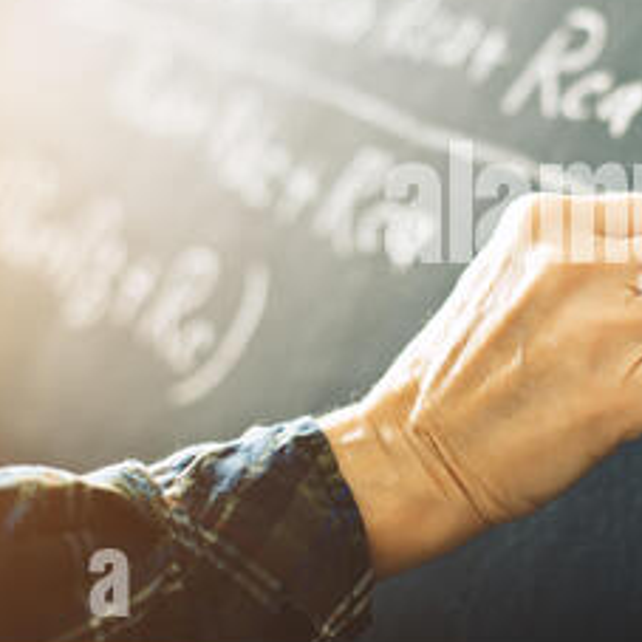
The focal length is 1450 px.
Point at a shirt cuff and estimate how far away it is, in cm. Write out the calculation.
Position in the image: (278, 527)
Endpoints: (210, 448), (363, 629)
Size in pixels = √((363 - 210)² + (629 - 448)²) = 237 px
True size ≈ 8.3 cm
Distance = focal length × true size / size in pixels = 1450 × 8.3 / 237 = 50.8 cm
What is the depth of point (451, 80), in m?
0.702
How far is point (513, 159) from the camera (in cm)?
66.3
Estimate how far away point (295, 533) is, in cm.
50.6
